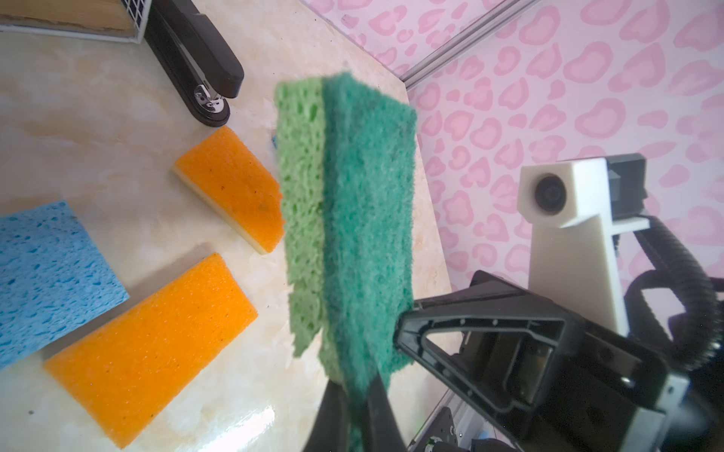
Q1. Does the blue sponge at x=61, y=286 have to move left or right to be centred horizontally in the picture?
A: left B: right
A1. B

Q2. the move from the black stapler at x=197, y=58 to the orange sponge at x=124, y=371 in camera left/right, up/down, forward/back?
A: left by 1.1 cm, down by 23.8 cm, back by 6.3 cm B: left by 1.1 cm, up by 23.8 cm, back by 6.3 cm
A2. A

Q3. Does the orange sponge at x=124, y=371 measure more than 9.8 cm in width?
A: Yes B: No
A3. B

Q4. If the robot picked up the orange sponge at x=124, y=371, which way would it have to carry it in the image to reach the blue sponge at x=61, y=286, down or up?
A: up B: down
A4. A

